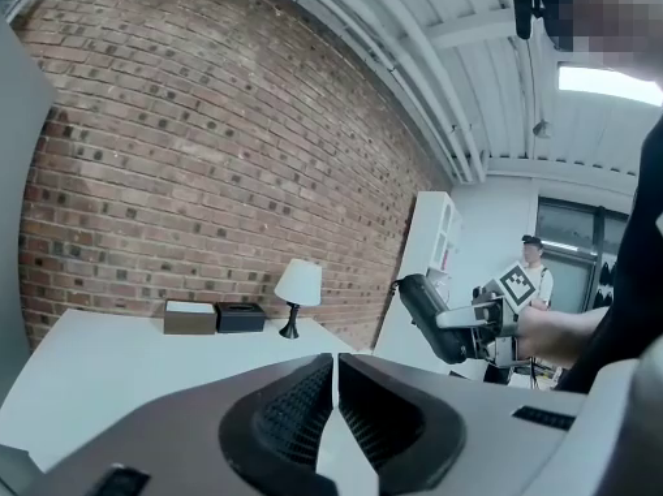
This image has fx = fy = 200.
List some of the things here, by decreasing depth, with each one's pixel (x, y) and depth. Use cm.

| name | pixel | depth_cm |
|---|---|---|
| white shelf | [430, 250] | 155.3 |
| white table lamp | [300, 284] | 83.8 |
| black box | [232, 318] | 75.0 |
| brown box | [181, 316] | 61.0 |

